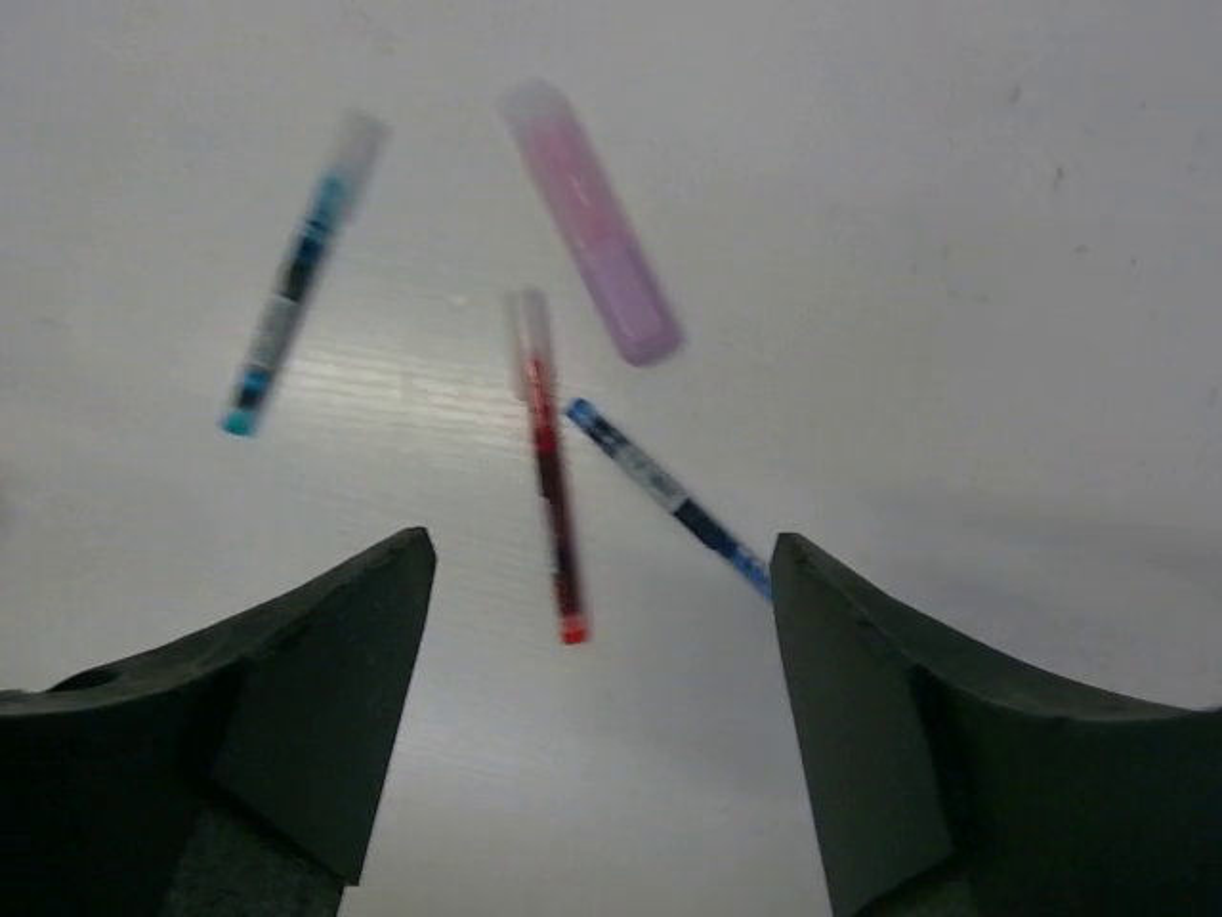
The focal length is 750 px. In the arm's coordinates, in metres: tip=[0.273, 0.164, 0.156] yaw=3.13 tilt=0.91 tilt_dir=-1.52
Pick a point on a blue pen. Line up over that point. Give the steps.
Blue pen: at (669, 495)
Spot straight below the gripper: (648, 515)
Gap right in the image ≈ 0.008 m
Gap up in the image ≈ 0.008 m
Image right, in the arm's axes = (cos(yaw), sin(yaw)) = (cos(3.13), sin(3.13)) = (-1.000, 0.012)
Image up, in the arm's axes = (-sin(yaw), cos(yaw)) = (-0.012, -1.000)
Move = gap right × image right + gap up × image up = 0.008 × (-1.000, 0.012) + 0.008 × (-0.012, -1.000) = (-0.008, -0.008) m
Target = tip + move = (0.273, 0.164) + (-0.008, -0.008) = (0.265, 0.156) m
Length of the move = √((-0.008)² + (-0.008)²) = 0.011 m
Already lined up (within 0.02 m)? 0.011 < 0.02, so yes
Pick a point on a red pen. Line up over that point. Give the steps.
Red pen: at (552, 478)
Spot straight below the gripper: (648, 515)
Gap right in the image ≈ -0.037 m
Gap up in the image ≈ 0.015 m
Image right, in the arm's axes = (cos(yaw), sin(yaw)) = (cos(3.13), sin(3.13)) = (-1.000, 0.012)
Image up, in the arm's axes = (-sin(yaw), cos(yaw)) = (-0.012, -1.000)
Move = gap right × image right + gap up × image up = -0.037 × (-1.000, 0.012) + 0.015 × (-0.012, -1.000) = (0.037, -0.015) m
Target = tip + move = (0.273, 0.164) + (0.037, -0.015) = (0.310, 0.149) m
Length of the move = √(0.037² + (-0.015)²) = 0.040 m
Already lined up (within 0.02 m)? 0.040 ≥ 0.02, so no
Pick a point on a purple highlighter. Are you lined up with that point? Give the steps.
Purple highlighter: at (592, 220)
Spot straight below the gripper: (648, 515)
Gap right in the image ≈ -0.022 m
Gap up in the image ≈ 0.118 m
Image right, in the arm's axes = (cos(yaw), sin(yaw)) = (cos(3.13), sin(3.13)) = (-1.000, 0.012)
Image up, in the arm's axes = (-sin(yaw), cos(yaw)) = (-0.012, -1.000)
Move = gap right × image right + gap up × image up = -0.022 × (-1.000, 0.012) + 0.118 × (-0.012, -1.000) = (0.021, -0.118) m
Target = tip + move = (0.273, 0.164) + (0.021, -0.118) = (0.294, 0.046) m
Length of the move = √(0.021² + (-0.118)²) = 0.120 m
Lined up (within 0.02 m)? 0.120 ≥ 0.02, so no
